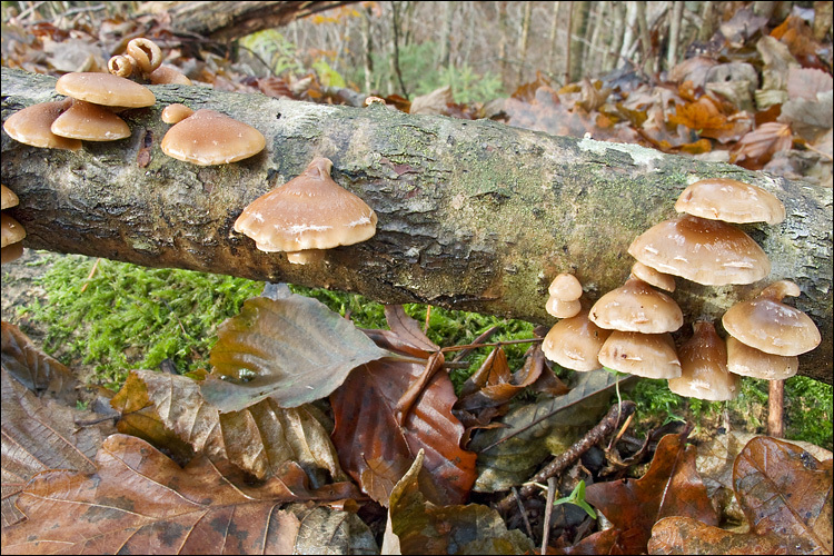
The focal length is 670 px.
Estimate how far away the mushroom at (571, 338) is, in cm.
25.6
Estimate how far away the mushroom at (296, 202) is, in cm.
24.6
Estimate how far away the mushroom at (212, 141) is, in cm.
26.4
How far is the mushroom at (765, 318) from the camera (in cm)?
23.4
